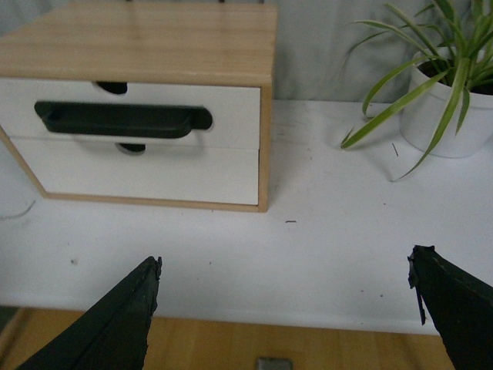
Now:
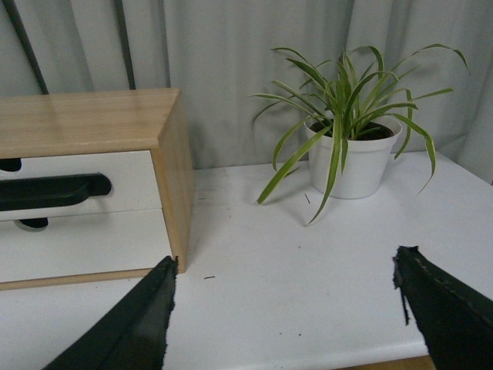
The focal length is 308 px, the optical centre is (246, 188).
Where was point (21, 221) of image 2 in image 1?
[120, 144]
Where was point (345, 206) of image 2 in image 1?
[438, 164]
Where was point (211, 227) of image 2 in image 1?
[291, 167]
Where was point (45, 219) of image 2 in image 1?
[143, 145]
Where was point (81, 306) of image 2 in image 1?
[169, 229]
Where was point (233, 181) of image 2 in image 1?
[314, 118]
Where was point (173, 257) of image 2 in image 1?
[259, 197]
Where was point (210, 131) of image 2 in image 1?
[298, 58]
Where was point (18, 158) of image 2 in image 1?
[125, 82]
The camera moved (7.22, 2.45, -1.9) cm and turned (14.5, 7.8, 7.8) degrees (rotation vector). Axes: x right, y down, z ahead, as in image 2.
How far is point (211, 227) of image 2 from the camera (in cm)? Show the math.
Same point in image 1: (291, 167)
Lens distortion: small
Without the rotation = (291, 167) rotated by (-14.5, -7.8, -7.8) degrees = (251, 242)
Shift in x = 251 - 211 = 40 px
Pixels from centre = 251 - 246 = 5 px
Depth = (focal length × move right - pixels from centre × move ahead) / shift = (308 × 7.22 - 5 × (-1.9)) / 40 = (2223.76 - (-9.5)) / 40 = 2233.26 / 40 = 55.8 cm
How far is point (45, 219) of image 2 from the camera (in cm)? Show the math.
Same point in image 1: (143, 145)
Lens distortion: small
Without the rotation = (143, 145) rotated by (-14.5, -7.8, -7.8) degrees = (94, 241)
Shift in x = 94 - 45 = 49 px
Pixels from centre = 94 - 246 = -152 px
Depth = (focal length × move right - pixels from centre × move ahead) / shift = (308 × 7.22 - (-152) × (-1.9)) / 49 = (2223.76 - 288.8) / 49 = 1934.96 / 49 = 39.5 cm
